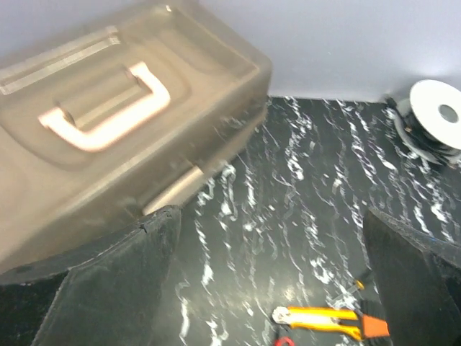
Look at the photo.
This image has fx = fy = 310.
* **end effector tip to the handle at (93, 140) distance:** 23 cm
